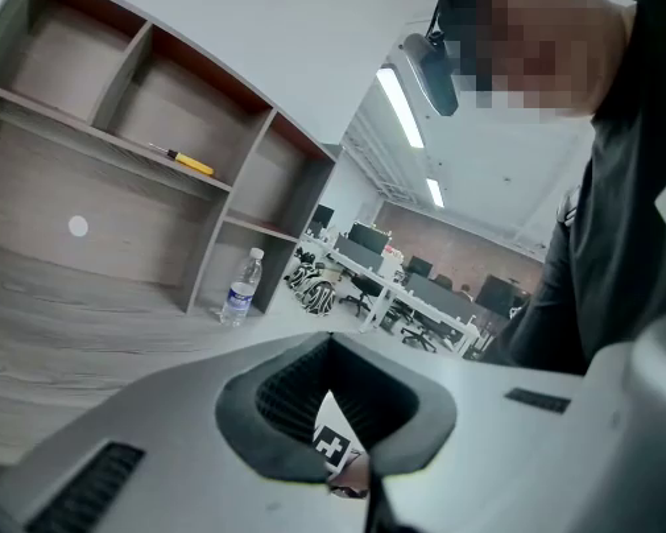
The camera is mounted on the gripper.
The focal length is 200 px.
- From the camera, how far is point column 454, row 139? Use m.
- 2.133m.
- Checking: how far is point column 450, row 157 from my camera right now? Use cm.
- 257.1cm.
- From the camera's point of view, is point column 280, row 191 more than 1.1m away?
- No.
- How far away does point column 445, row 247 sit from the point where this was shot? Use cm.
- 399.3cm.
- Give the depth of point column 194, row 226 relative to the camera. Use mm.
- 469mm.
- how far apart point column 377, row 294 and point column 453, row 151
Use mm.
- 2437mm.
